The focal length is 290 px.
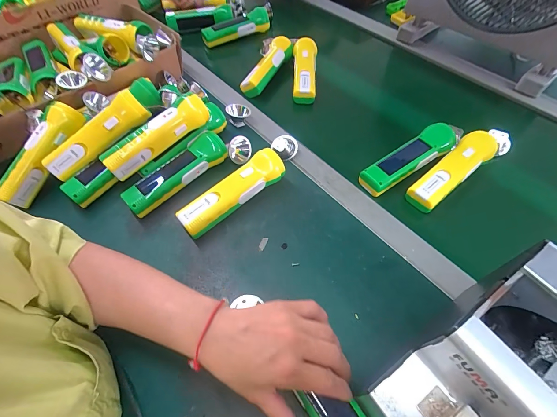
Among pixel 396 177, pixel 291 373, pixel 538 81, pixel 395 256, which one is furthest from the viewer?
pixel 538 81

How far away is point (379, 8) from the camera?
2.684ft

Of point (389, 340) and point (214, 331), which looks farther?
point (389, 340)

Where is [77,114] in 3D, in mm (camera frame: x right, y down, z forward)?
(-311, -146, 454)

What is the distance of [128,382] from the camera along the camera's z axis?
0.31m

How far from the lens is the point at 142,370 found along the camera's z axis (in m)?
0.31

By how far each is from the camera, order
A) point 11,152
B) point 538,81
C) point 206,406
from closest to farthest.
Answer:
1. point 206,406
2. point 11,152
3. point 538,81

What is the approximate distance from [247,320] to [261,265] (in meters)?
0.13

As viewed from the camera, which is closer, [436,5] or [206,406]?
[206,406]

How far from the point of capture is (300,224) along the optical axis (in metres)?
0.41

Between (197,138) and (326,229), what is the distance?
9.62 inches

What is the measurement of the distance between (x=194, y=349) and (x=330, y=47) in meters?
0.97

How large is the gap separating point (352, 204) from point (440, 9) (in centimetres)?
58.3

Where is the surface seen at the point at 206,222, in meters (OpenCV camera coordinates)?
(-0.094, 0.019, 0.387)

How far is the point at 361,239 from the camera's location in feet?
1.30

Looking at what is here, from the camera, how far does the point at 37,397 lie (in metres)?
0.20

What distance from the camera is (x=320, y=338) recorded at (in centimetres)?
25.2

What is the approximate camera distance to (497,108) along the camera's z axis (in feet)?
2.00

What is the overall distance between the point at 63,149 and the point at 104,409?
347mm

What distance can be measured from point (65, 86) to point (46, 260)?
38.4 centimetres

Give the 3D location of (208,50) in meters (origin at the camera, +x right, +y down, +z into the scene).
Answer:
(-0.174, -0.395, 0.729)

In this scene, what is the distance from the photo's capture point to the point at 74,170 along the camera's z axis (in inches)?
16.91

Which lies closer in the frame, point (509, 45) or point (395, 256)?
point (395, 256)
